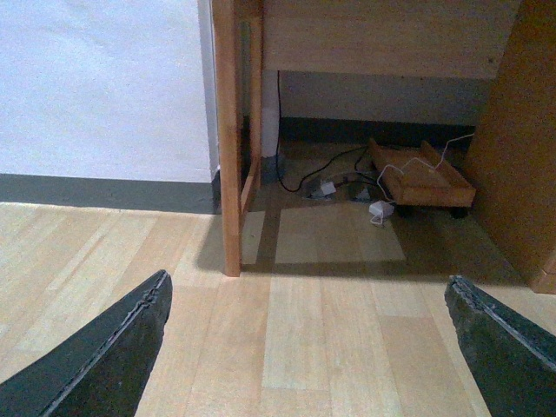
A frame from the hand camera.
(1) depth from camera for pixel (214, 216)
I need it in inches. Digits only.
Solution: 42.6
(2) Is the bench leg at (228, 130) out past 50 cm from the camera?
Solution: Yes.
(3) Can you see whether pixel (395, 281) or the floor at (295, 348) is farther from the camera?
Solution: pixel (395, 281)
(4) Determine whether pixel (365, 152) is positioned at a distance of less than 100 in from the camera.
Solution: Yes.
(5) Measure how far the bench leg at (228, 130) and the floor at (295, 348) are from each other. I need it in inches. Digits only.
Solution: 17.4
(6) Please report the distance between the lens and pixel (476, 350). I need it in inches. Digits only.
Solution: 3.4
